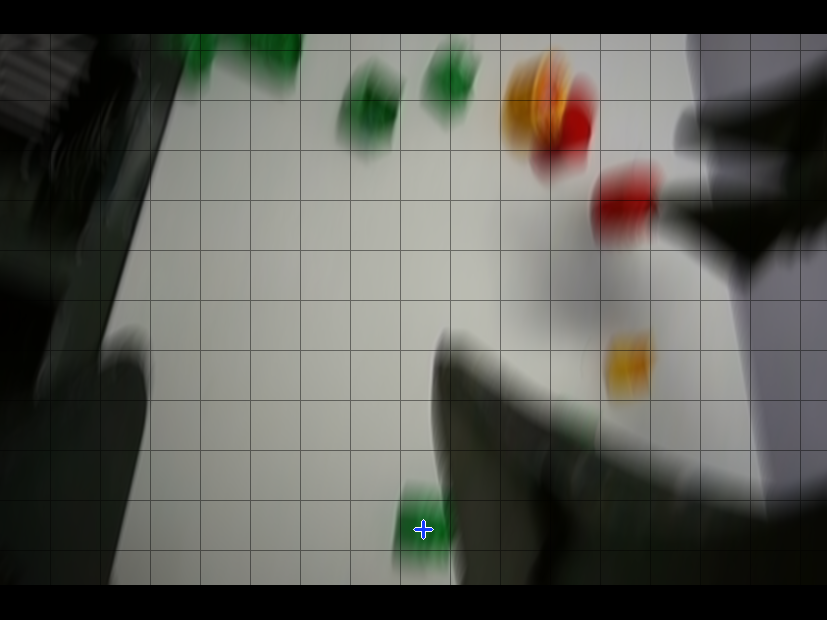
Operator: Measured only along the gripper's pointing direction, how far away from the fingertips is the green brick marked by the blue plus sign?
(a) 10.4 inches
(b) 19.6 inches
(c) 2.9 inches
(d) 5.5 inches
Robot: (c) 2.9 inches
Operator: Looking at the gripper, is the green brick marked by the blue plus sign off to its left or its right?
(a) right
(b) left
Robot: (a) right
